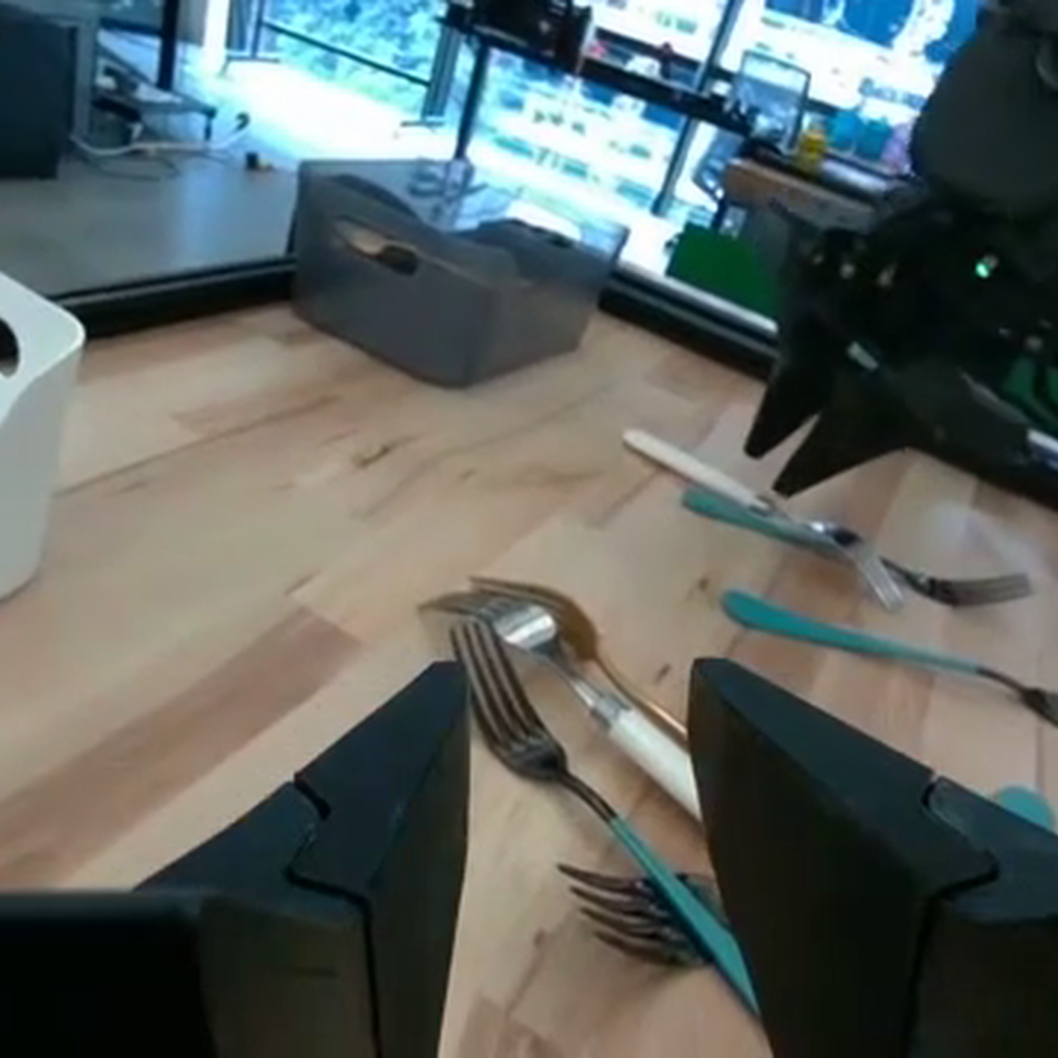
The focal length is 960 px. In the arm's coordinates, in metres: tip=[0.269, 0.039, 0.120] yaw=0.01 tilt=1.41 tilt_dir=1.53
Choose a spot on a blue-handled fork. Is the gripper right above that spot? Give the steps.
Blue-handled fork: pixel (692, 915)
Spot straight below the gripper: below the image
Offset right in the image ≈ 0.083 m
Offset up in the image ≈ 0.085 m
Image right, in the arm's axes = (cos(yaw), sin(yaw)) = (cos(0.01), sin(0.01)) = (1.000, 0.010)
Image up, in the arm's axes = (-sin(yaw), cos(yaw)) = (-0.010, 1.000)
Move = offset right · image right + offset up · image up = 0.083 · (1.000, 0.010) + 0.085 · (-0.010, 1.000) = (0.082, 0.086) m
Target = tip + move = (0.269, 0.039) + (0.082, 0.086) = (0.351, 0.125) m
Length of the move = √(0.082² + 0.086²) = 0.119 m
Lined up (within 0.02 m)? 0.119 ≥ 0.02, so no
